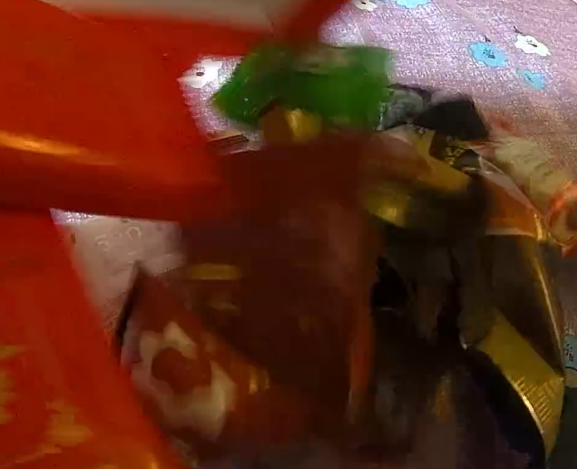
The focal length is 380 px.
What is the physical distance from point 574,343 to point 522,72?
15.6cm

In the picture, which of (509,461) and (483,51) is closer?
(509,461)

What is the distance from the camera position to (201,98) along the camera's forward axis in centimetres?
16.3

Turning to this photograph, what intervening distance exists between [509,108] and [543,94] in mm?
35

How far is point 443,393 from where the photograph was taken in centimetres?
10.2

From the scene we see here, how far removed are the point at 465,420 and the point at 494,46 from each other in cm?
20.6

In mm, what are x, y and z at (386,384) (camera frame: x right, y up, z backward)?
(29, -45, -103)

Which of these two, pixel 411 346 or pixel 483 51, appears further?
pixel 483 51

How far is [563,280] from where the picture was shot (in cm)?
11.7

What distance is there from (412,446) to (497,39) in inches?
9.07

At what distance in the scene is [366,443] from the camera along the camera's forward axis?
9.6 cm

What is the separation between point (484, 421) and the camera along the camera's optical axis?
0.315 ft

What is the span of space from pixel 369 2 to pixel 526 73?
0.110 m

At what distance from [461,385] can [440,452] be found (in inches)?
0.87

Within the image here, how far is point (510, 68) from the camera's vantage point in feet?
0.580

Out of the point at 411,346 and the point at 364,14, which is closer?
the point at 411,346

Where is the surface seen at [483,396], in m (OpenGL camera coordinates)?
(0.060, -0.052, -0.099)

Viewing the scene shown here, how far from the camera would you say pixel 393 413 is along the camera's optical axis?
100mm

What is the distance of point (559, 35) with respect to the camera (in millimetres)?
202

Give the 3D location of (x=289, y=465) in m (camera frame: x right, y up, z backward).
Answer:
(0.000, -0.067, -0.093)

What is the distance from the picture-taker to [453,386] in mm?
102
